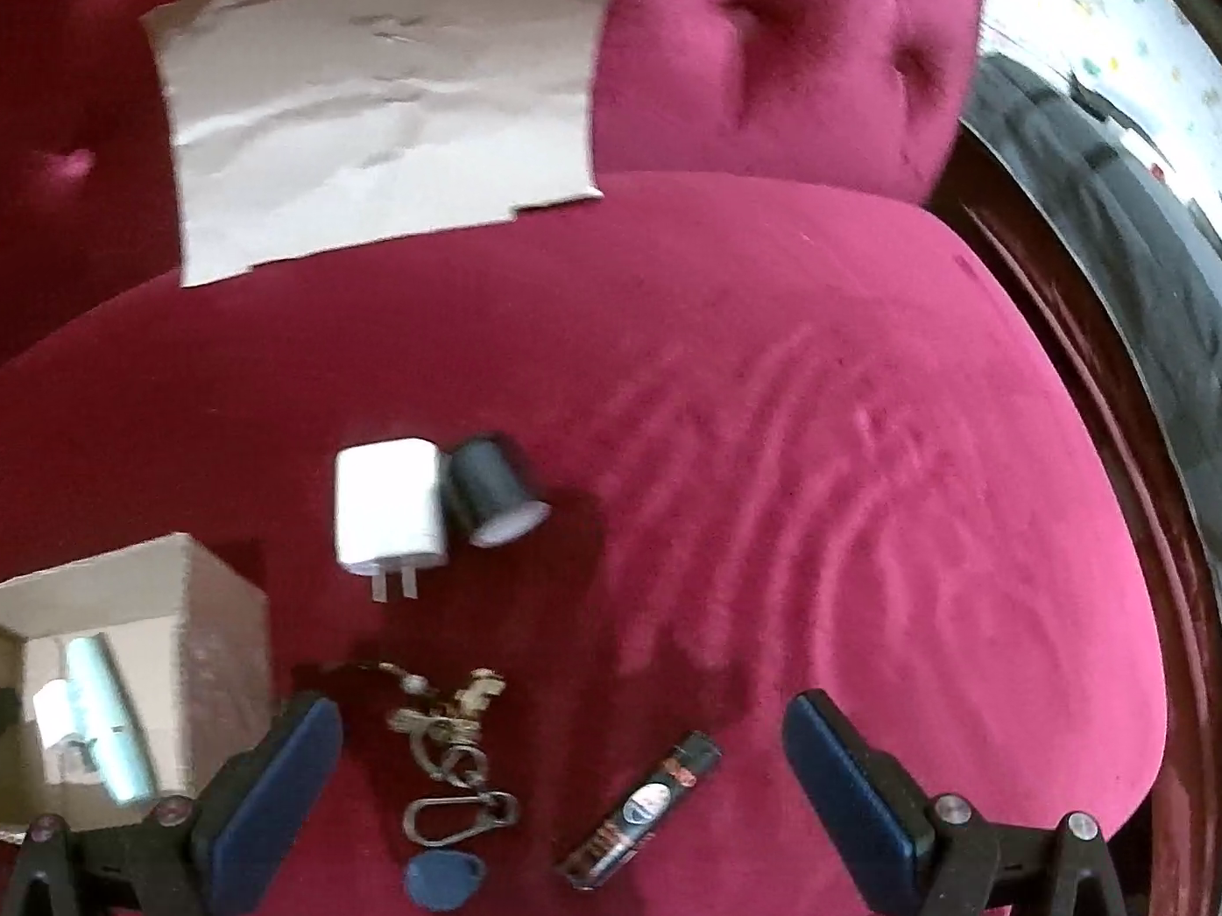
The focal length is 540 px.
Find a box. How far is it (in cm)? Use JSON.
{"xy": [217, 624], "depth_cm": 16.7}
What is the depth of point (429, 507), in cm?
20.9
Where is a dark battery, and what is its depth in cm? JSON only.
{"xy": [642, 813], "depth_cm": 18.3}
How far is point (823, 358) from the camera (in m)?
0.273
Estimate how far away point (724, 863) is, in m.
0.183
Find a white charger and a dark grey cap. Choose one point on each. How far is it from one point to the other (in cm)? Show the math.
White charger: at (388, 510), depth ≈ 20.7 cm
Dark grey cap: at (493, 493), depth ≈ 20.1 cm
Gap across the image ≈ 4.4 cm
Depth gap = 20.7 - 20.1 = 0.6 cm
Distance = √(gap across the image² + depth gap²) = √(4.4² + 0.6²) = 4.4 cm
